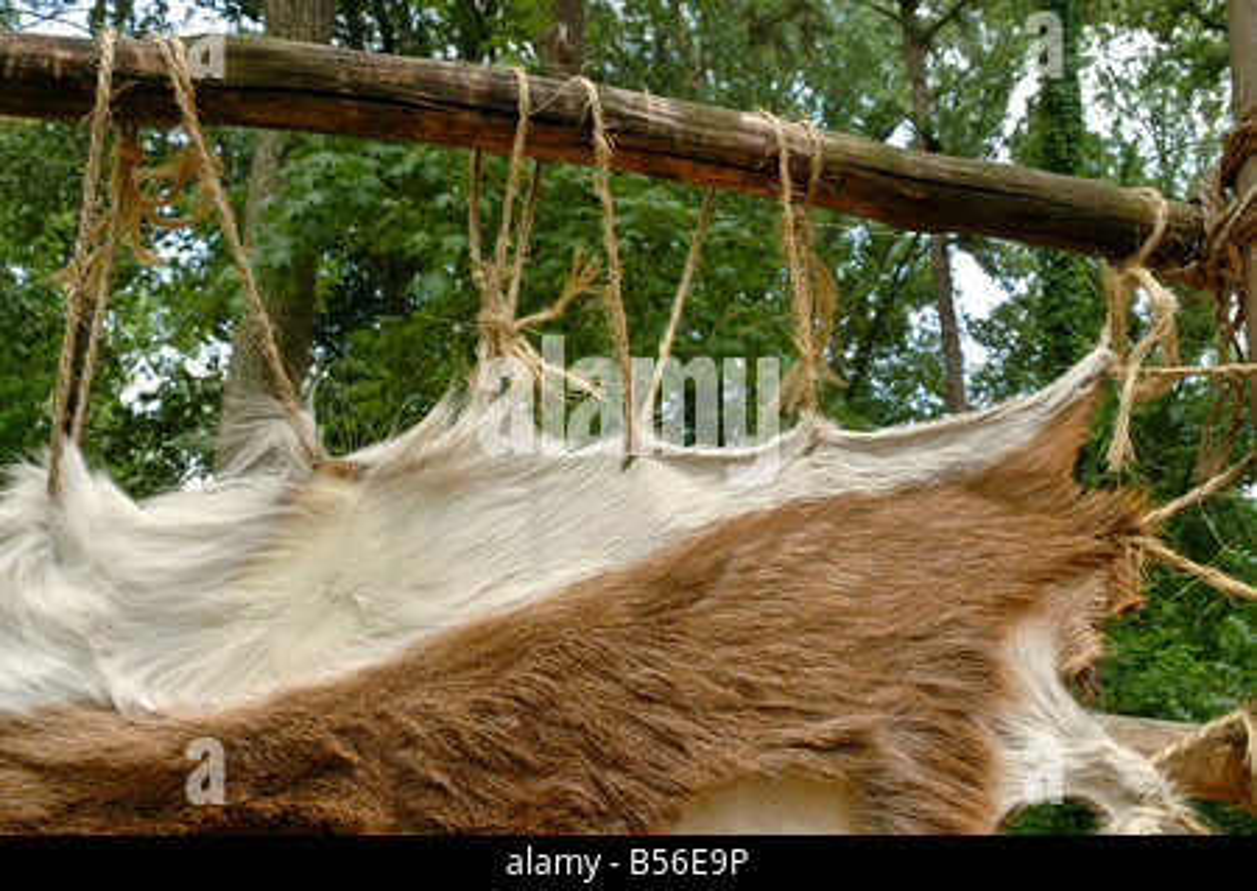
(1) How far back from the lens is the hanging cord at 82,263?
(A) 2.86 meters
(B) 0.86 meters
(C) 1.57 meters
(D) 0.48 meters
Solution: C
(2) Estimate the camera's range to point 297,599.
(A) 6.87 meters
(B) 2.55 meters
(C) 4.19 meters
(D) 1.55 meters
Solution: D
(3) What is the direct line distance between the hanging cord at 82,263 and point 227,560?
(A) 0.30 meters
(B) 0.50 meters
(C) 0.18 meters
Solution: A
